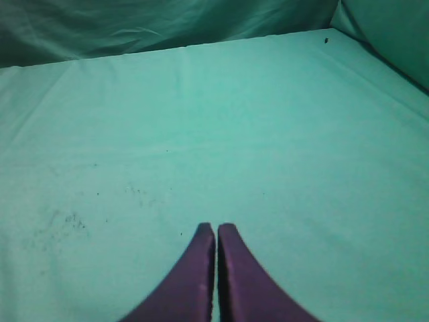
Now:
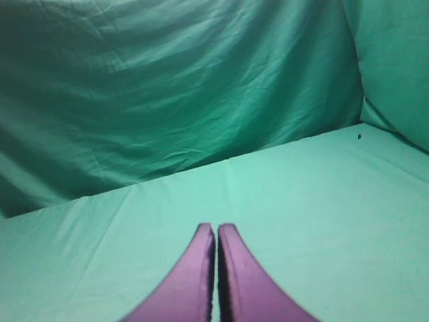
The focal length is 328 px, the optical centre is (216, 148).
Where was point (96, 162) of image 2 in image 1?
[29, 27]
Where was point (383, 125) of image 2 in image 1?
[353, 32]
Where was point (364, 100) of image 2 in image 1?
[340, 2]
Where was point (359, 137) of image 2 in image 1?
[326, 41]
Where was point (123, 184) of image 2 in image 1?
[63, 58]
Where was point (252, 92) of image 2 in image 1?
out of view
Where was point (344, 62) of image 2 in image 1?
out of view
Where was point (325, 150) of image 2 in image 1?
[290, 50]
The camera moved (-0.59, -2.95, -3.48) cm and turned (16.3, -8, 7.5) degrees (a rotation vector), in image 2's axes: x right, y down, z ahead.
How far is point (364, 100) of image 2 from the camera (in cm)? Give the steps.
In image 1: (340, 2)
Lens distortion: small
With the camera's turn undone = (340, 2) rotated by (-16.3, 8, -7.5) degrees = (368, 82)
Disparity in y = 82 - 100 = -18 px
Pixels from centre = 82 - 148 = -66 px
Depth = (focal length * move down - pixels from centre * move ahead) / disparity = (328 * (-2.95) - (-66) * (-3.48)) / (-18) = (-967.6 - 229.68) / (-18) = -1197.28 / (-18) = 66.5 cm
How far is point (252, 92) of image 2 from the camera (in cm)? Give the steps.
In image 1: out of view, so can't triangulate
Depth ≈ 69.0 cm
